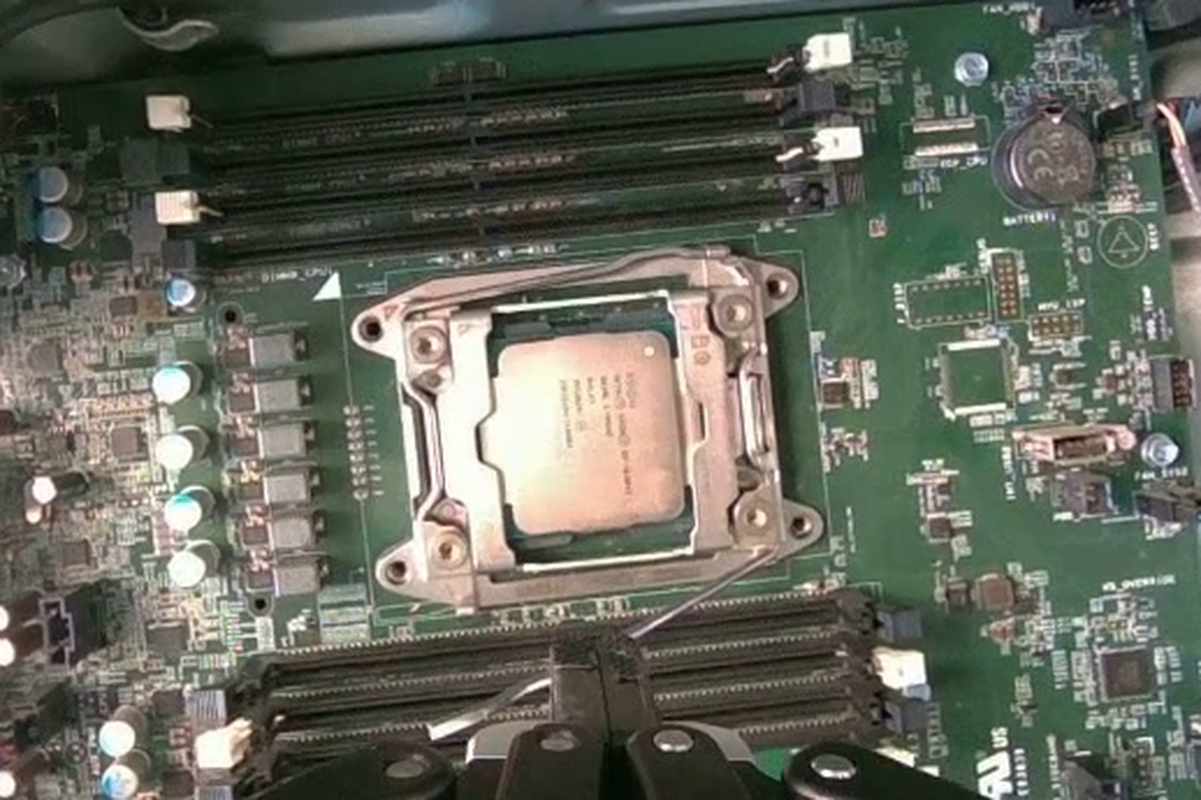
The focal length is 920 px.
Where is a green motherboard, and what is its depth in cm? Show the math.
Position in the image: (921, 200)
Edges: (4, 517), (1185, 422)
Size in the image = √((1185 − 4)² + (517 − 422)²) = 1185 px
True size ≈ 27.8 cm
Depth = focal length × true size / size in the image = 920 × 27.8 / 1185 = 21.6 cm
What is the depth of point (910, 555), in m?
0.215
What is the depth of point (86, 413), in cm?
20.9
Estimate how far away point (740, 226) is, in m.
0.214
